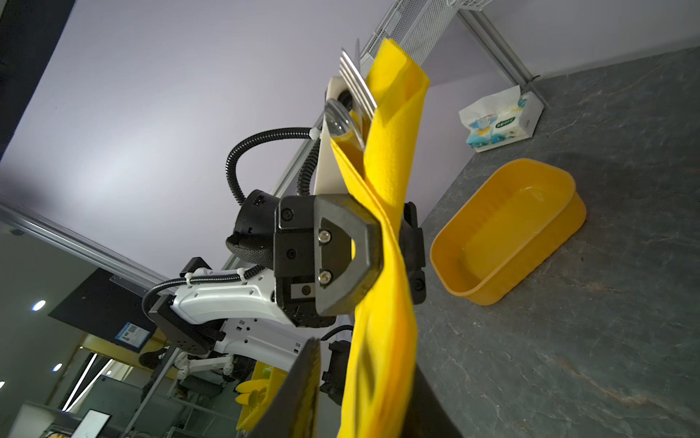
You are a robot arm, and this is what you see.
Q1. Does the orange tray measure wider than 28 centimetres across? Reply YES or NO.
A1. NO

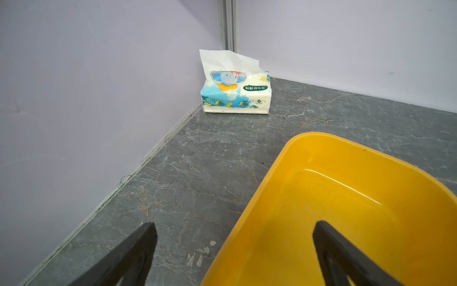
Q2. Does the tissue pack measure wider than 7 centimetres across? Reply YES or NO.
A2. YES

